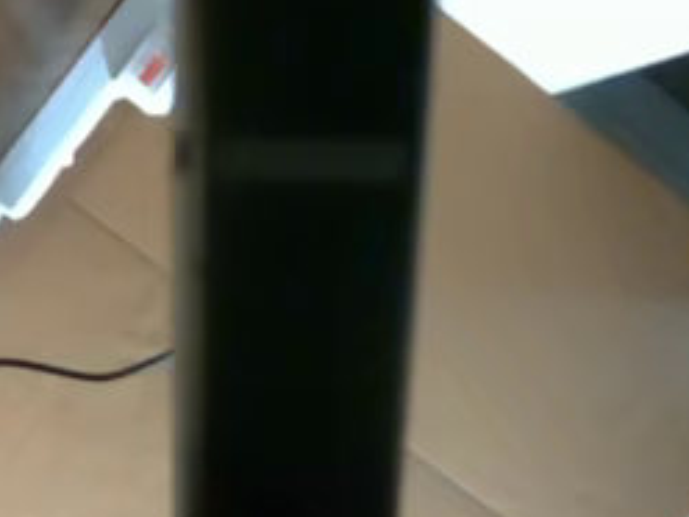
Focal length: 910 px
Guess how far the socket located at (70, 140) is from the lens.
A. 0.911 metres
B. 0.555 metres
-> B
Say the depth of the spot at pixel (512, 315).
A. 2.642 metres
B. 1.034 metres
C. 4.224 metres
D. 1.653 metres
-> B
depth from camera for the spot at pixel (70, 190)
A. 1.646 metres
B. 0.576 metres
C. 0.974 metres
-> C
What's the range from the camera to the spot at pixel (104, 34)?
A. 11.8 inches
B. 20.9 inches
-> B
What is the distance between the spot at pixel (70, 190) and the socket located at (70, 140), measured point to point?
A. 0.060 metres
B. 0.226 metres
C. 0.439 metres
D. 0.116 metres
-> C
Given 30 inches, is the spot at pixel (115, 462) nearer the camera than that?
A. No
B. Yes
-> A
